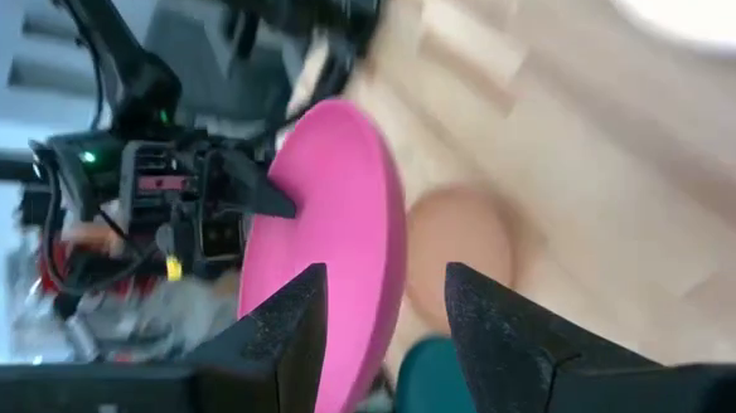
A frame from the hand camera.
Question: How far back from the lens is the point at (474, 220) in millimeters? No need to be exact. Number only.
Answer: 504

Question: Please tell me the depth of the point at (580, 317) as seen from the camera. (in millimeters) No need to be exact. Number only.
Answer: 399

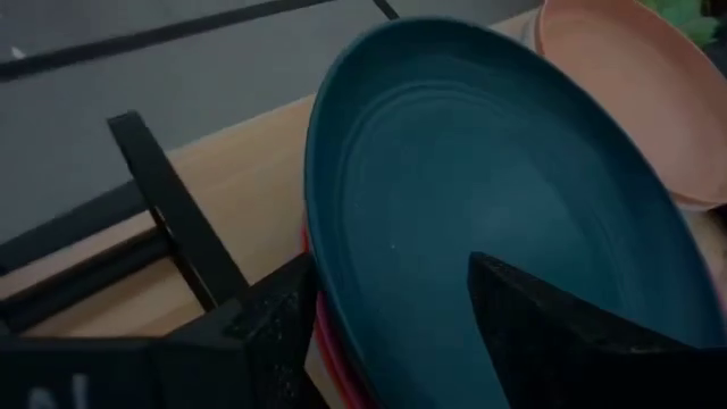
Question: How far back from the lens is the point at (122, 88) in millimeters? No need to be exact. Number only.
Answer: 1170

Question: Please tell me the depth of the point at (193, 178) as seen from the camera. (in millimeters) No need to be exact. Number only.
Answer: 190

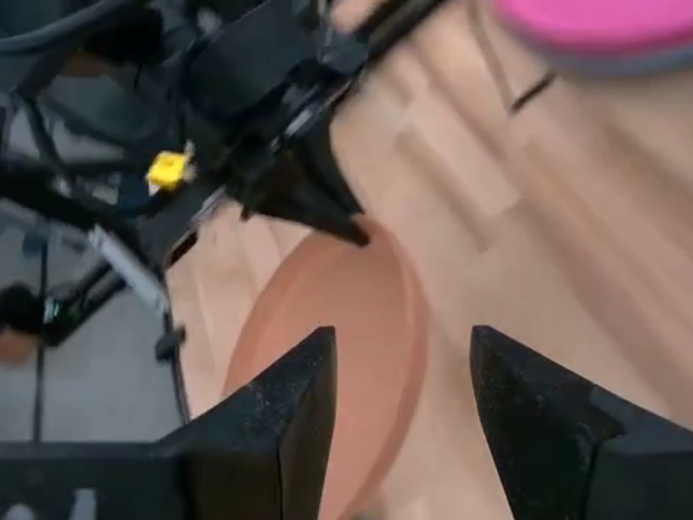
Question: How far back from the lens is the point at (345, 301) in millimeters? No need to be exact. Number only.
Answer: 293

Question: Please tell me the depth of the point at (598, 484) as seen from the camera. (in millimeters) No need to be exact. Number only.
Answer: 58

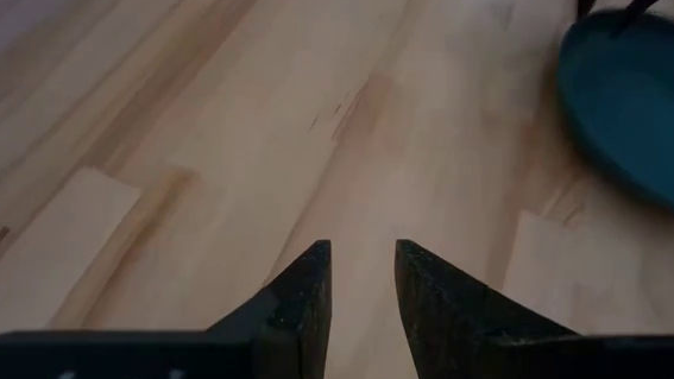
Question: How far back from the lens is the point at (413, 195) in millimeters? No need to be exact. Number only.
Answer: 274

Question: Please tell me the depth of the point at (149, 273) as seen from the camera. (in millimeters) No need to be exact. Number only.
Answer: 224

